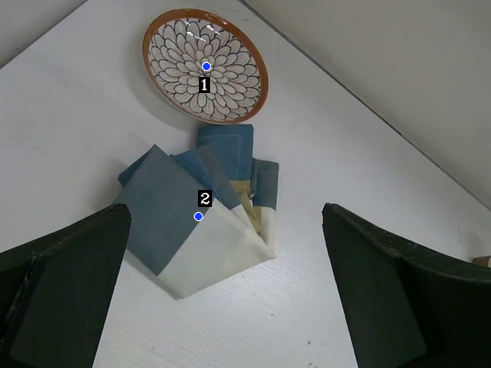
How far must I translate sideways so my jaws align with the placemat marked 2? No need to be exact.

4 centimeters to the left

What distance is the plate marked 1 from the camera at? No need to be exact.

52 centimeters

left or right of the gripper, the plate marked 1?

left

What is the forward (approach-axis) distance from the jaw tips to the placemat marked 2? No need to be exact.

12 centimeters

